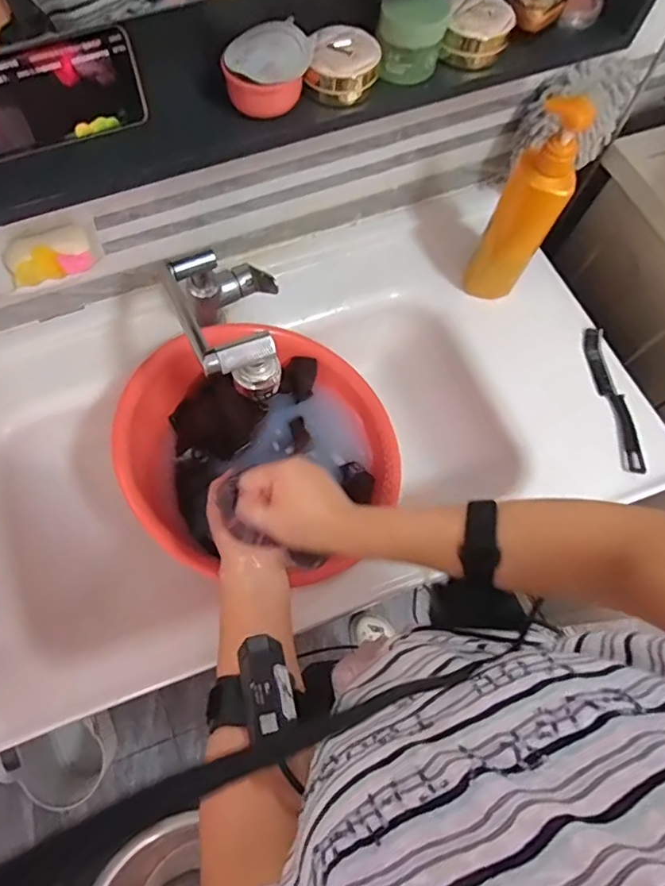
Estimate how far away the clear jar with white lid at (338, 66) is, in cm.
51.4
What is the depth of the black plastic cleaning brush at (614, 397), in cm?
71.0
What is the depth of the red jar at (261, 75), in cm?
49.4
